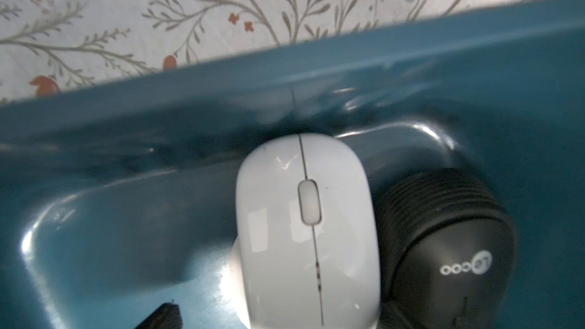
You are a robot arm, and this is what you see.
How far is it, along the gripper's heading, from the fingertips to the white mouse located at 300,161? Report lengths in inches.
About 0.5 in.
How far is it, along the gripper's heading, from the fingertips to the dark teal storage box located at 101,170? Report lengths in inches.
About 1.0 in.
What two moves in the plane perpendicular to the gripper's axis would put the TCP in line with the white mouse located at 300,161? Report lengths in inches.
0.3 in right, 2.4 in up.
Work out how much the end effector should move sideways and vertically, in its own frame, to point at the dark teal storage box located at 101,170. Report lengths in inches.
3.0 in left, 2.1 in up.
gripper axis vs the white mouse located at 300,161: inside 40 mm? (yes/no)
No.
